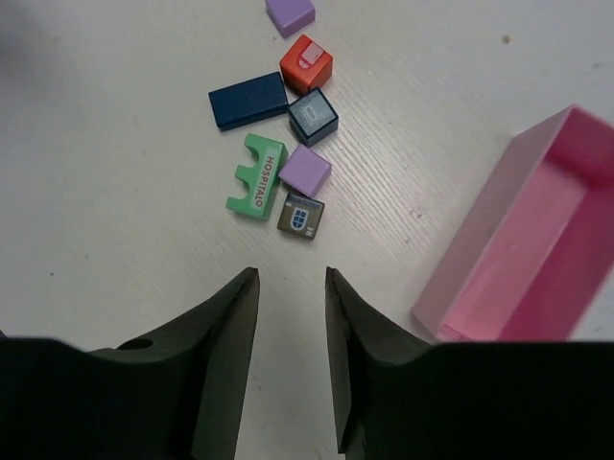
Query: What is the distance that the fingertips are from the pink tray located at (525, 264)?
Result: approx. 23.3 centimeters
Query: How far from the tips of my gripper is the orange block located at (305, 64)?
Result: approx. 19.4 centimeters
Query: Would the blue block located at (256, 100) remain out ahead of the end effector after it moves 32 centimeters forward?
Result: no
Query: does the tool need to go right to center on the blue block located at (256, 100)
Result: no
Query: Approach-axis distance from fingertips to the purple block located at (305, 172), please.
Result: approx. 13.2 centimeters
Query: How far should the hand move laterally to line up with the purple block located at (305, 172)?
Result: 0.4 centimeters right
